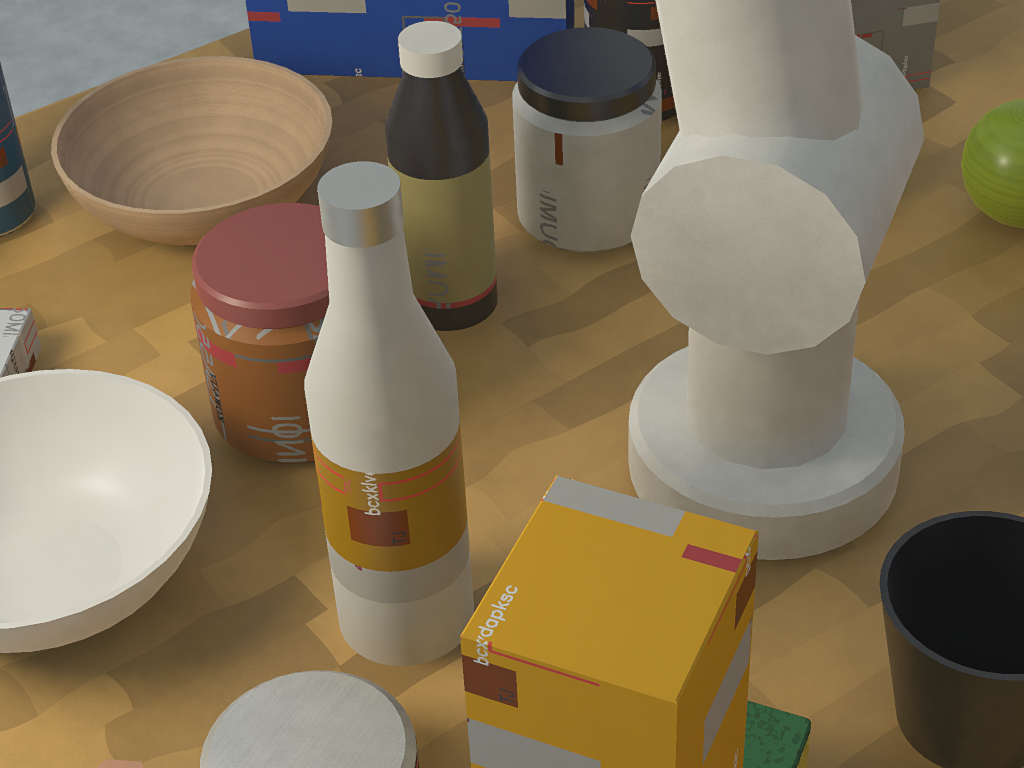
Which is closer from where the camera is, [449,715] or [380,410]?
[380,410]

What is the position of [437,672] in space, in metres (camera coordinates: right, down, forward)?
(-0.032, 0.123, 0.816)

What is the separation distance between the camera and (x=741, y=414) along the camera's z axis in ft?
2.739

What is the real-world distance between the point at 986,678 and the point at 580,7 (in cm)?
64.3

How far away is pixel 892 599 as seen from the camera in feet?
2.488

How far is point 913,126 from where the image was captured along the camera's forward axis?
2.621 feet

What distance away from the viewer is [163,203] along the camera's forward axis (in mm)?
1076

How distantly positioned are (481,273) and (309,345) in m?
0.138

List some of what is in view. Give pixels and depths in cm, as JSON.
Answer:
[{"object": "bottle", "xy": [443, 179], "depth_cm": 92.5}, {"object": "bowl", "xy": [191, 145], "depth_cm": 111.0}]

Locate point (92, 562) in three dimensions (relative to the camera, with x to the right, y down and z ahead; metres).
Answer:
(-0.191, 0.081, 0.867)

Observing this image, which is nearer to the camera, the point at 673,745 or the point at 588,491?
the point at 673,745

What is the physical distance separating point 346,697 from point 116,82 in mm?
472

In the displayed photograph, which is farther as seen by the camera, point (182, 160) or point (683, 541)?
point (182, 160)

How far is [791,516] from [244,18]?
6.860 ft

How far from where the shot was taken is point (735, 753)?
639 mm

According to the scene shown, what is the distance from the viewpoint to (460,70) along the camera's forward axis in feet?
2.994

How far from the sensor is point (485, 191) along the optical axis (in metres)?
0.946

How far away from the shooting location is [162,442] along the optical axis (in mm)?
880
